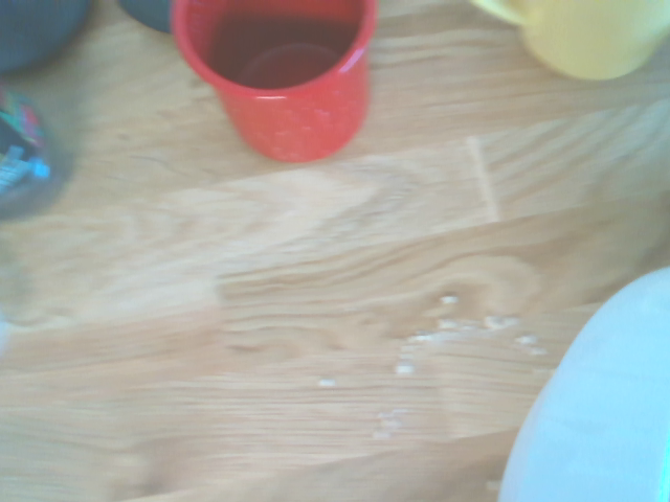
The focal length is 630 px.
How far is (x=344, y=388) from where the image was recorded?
11.50 inches

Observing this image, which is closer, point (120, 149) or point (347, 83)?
point (347, 83)

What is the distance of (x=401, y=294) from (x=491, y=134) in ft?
0.313

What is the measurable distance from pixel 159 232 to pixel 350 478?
5.98 inches

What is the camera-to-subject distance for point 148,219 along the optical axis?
12.88 inches

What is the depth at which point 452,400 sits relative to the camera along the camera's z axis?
286 mm

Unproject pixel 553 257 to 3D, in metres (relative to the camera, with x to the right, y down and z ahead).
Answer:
(0.102, 0.005, 0.302)

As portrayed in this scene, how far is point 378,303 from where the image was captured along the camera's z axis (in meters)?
0.302

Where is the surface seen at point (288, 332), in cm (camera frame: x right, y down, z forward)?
(-2.4, 4.1, 30.3)

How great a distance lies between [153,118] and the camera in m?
0.344

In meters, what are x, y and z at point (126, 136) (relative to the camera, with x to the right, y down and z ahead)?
(-0.114, -0.059, 0.342)

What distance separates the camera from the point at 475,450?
0.915ft

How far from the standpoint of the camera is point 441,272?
0.304m

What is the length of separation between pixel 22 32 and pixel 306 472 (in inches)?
11.22

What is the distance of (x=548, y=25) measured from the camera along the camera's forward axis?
30.3 cm

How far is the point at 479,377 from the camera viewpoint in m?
0.288

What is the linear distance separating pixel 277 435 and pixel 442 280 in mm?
105

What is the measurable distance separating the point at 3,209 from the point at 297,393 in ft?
0.545

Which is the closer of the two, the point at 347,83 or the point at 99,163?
the point at 347,83

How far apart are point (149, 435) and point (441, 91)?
223 mm
